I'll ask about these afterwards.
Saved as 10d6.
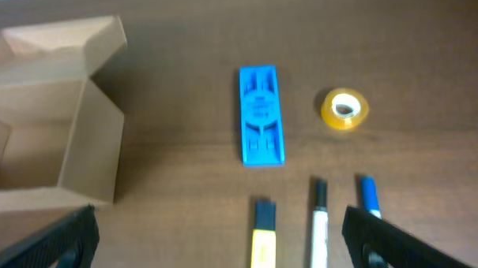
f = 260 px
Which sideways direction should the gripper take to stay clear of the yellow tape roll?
left

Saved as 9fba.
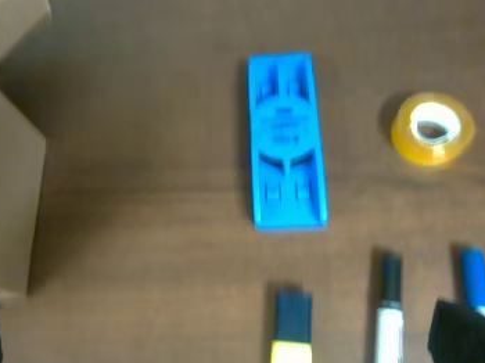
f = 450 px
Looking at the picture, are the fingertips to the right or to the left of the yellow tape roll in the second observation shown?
left

